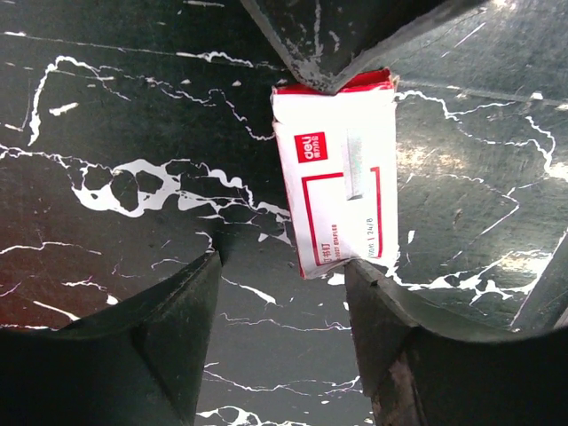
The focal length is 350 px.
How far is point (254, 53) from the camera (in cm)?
11.2
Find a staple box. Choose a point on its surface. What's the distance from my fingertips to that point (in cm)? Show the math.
Where the fingertips would meet: pixel (280, 261), depth ≈ 14.9 cm
Staple box: pixel (337, 173), depth ≈ 12.0 cm
Forward = object depth − fingertip depth = 12.0 − 14.9 = -2.9 cm
Right of the fingertips ≈ 2.0 cm
Down from the fingertips ≈ -3.4 cm
Distance = √(forward² + right² + down²) = √((-2.9)² + 2.0² + (-3.4)²) = 4.9 cm
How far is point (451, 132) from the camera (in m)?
0.123
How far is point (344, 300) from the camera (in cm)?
16.3
